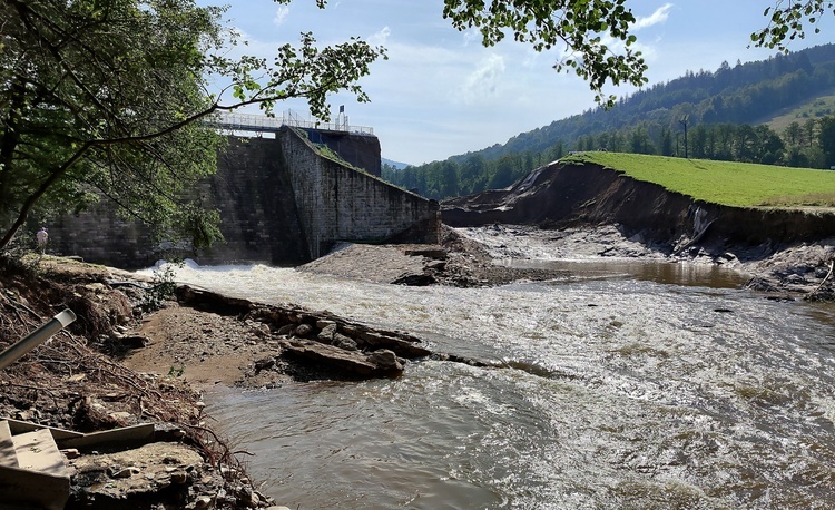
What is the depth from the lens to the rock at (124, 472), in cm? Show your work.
Edge pixels: (111, 477), (140, 469)
True size across the line of sight: about 20.6 cm
Size in the image = sqrt((140 - 111)^2 + (477 - 469)^2) = 30 px
Focal length: about 530 px
Depth = focal length * true size / size in the image = 530 * 20.6 / 30 = 363.9 cm
